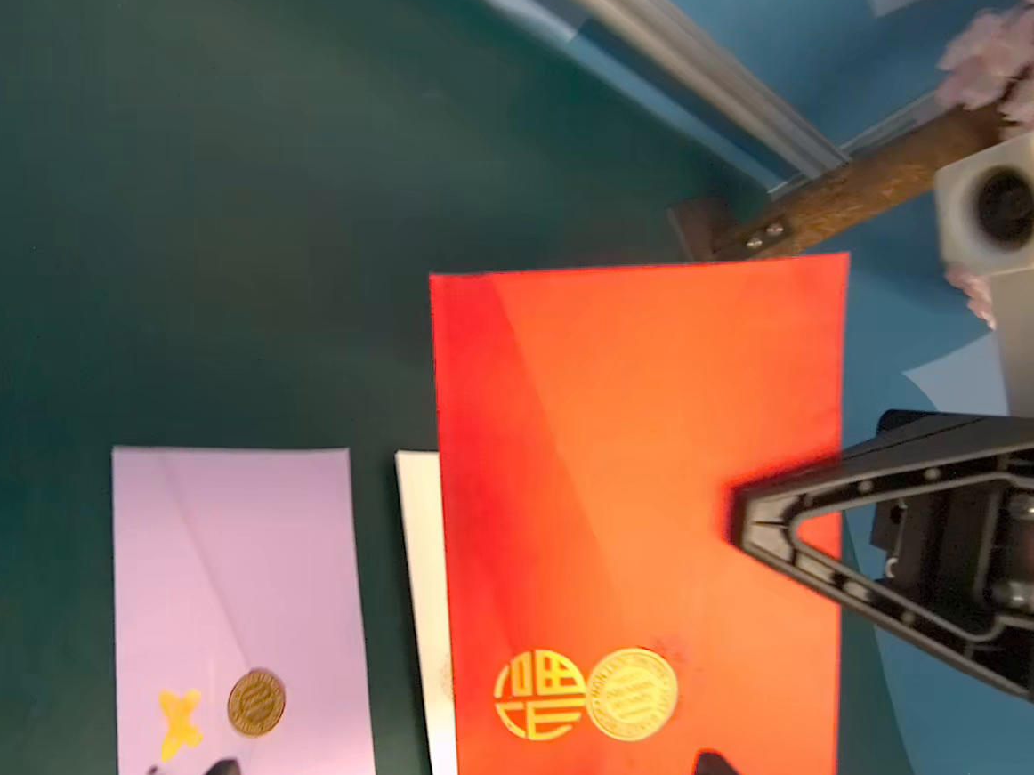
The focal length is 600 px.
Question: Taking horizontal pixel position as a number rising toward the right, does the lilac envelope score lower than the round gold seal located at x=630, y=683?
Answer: Yes

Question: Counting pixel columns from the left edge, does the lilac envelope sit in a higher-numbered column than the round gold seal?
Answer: No

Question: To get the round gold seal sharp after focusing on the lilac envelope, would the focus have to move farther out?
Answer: No

